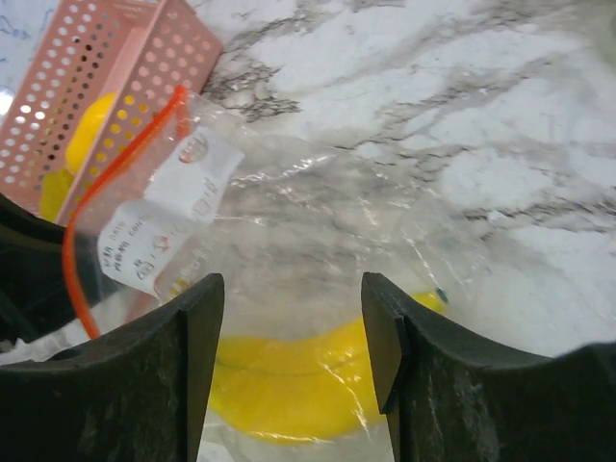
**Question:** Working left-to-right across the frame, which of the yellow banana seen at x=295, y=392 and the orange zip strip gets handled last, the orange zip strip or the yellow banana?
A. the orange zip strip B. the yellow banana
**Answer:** B. the yellow banana

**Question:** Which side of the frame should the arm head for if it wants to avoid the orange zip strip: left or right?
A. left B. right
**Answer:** B. right

